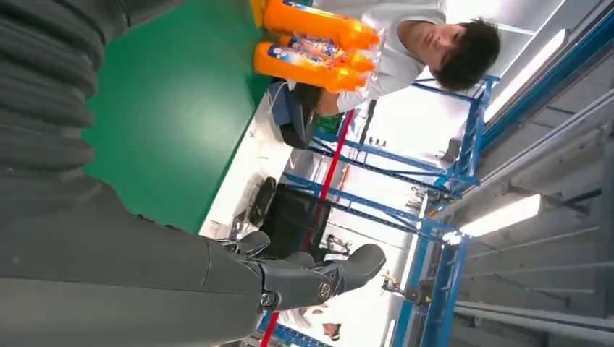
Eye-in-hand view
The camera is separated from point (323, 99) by 120.6 centimeters.
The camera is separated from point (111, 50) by 38.7 centimeters.
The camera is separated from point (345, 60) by 82.0 centimeters.
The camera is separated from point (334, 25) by 72.5 centimeters.
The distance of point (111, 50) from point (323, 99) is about 88.5 centimeters.
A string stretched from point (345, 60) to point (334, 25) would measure 11.2 centimeters.
